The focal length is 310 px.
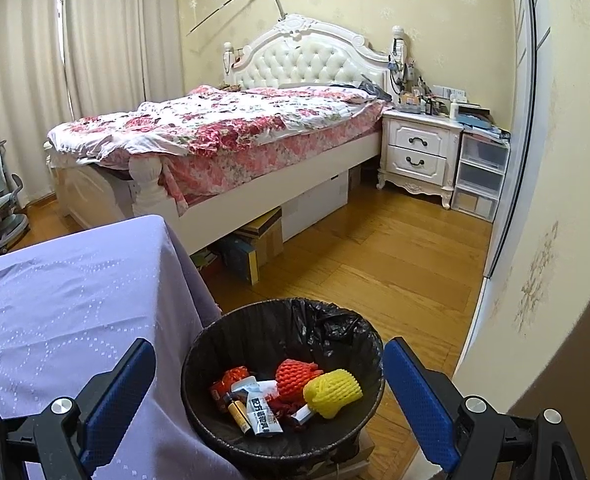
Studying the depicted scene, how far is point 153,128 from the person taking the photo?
0.987 metres

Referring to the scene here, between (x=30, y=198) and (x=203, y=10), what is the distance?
2802 mm

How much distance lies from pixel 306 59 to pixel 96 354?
105.55 inches

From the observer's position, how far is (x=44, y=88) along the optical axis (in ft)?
6.051

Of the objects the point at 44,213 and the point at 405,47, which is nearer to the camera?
the point at 405,47

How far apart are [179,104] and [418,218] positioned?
1.788 metres

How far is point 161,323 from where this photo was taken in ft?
0.956

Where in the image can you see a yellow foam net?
(334, 392)

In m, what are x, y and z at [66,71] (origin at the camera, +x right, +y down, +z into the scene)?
(-2.088, -1.655, 1.969)

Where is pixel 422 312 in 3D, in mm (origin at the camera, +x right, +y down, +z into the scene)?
(492, 271, 1086)

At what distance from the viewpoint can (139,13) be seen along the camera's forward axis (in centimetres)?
227.1

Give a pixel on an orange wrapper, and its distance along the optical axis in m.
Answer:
(227, 382), 0.416 m

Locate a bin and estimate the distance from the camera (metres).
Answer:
(369, 337), 0.413 metres

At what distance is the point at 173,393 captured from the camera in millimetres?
268

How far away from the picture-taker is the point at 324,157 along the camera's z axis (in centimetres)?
147.5

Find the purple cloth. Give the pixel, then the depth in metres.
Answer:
[46,297], 0.297 metres

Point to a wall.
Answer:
[568,187]

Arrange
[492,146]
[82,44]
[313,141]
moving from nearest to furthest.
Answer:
[313,141], [492,146], [82,44]

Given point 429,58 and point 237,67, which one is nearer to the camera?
point 429,58

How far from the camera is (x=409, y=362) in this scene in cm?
9.1

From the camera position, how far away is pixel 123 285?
0.315 m

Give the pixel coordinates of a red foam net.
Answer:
(294, 377)

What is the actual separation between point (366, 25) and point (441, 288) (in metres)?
2.046
